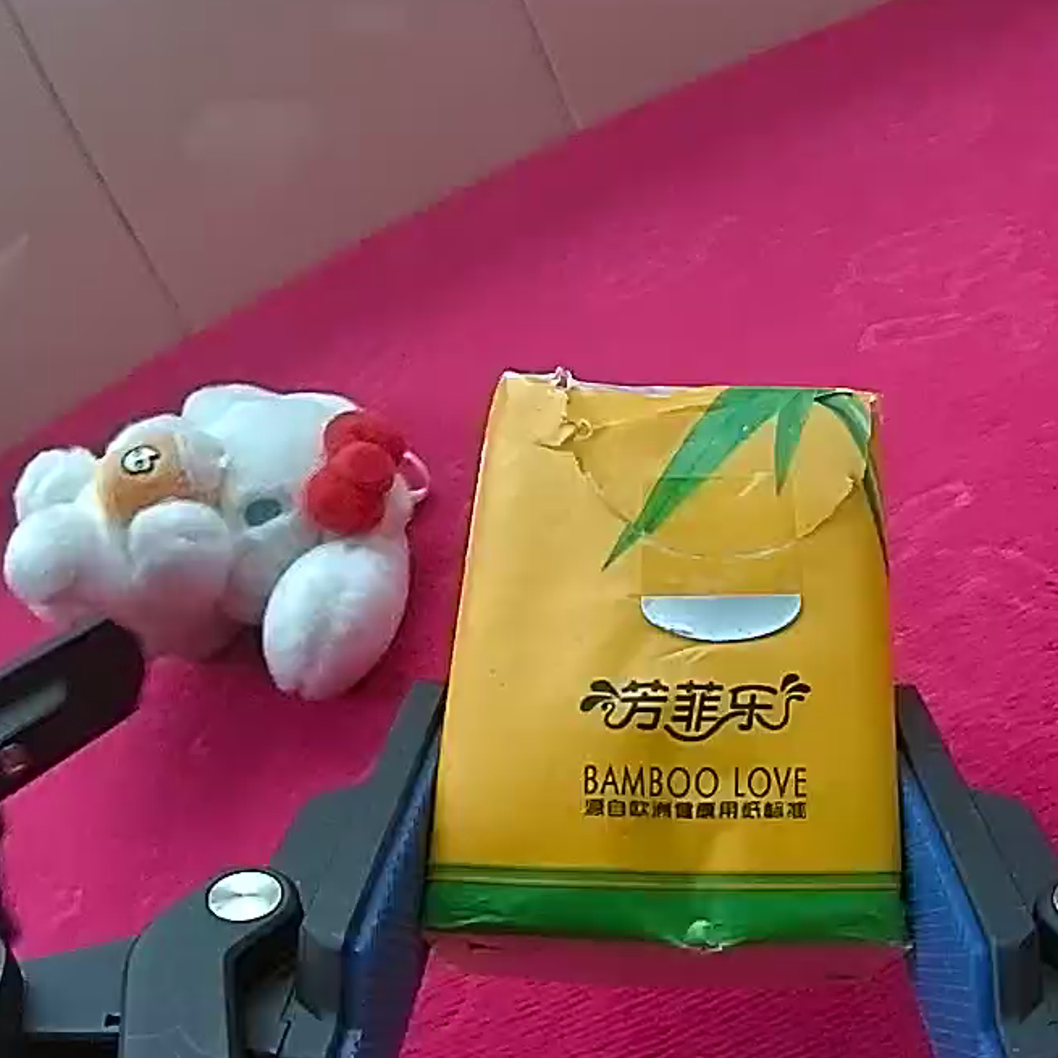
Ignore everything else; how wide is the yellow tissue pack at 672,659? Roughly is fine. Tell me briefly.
Best guess: 2 inches.
